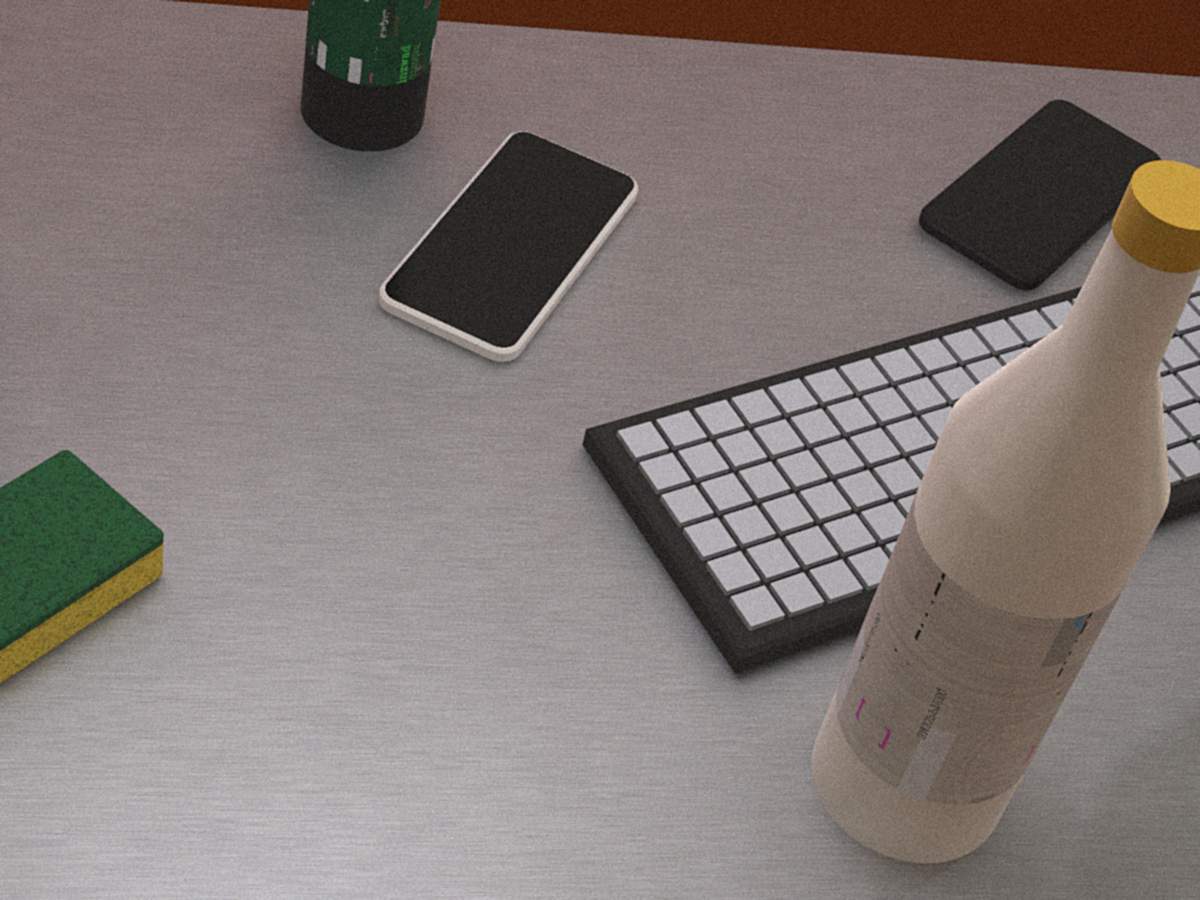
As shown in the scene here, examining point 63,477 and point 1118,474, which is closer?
point 1118,474

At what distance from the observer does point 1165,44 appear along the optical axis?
8.879ft

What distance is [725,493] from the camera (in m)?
0.921

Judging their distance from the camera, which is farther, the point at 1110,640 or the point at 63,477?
the point at 1110,640

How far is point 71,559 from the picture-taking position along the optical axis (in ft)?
2.726

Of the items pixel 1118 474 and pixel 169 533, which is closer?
pixel 1118 474

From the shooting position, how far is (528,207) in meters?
1.034

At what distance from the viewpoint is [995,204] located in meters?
1.092

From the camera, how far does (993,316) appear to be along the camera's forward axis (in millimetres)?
1027

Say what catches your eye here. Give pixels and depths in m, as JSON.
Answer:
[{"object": "phone", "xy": [509, 246], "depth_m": 1.014}]

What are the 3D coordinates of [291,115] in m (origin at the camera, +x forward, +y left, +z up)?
(1.063, 0.148, 0.160)

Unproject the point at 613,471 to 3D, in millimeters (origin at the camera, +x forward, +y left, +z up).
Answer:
(926, -6, -9)

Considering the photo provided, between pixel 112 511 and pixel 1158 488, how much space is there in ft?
1.287

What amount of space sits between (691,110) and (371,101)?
0.174m

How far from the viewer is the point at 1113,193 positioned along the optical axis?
111.4cm

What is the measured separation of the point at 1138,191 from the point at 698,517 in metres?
0.312

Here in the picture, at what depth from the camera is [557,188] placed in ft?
3.433

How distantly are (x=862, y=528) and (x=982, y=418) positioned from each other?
218 mm
